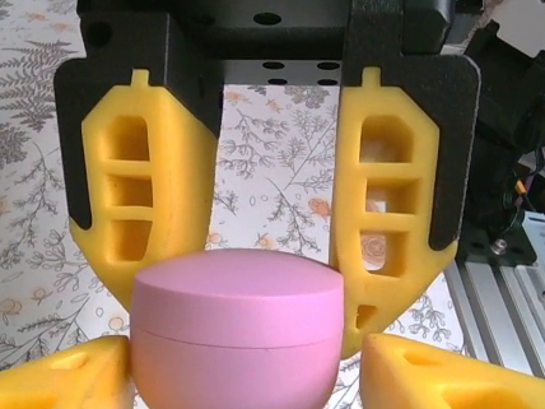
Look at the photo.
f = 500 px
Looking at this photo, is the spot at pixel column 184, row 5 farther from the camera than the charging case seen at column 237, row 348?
yes

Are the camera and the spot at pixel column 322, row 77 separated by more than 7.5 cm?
yes

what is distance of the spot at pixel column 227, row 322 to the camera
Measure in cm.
7.7 cm

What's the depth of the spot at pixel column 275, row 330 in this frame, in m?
0.078 m

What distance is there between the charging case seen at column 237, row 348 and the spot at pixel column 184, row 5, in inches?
3.0 in

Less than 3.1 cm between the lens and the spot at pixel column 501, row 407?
no

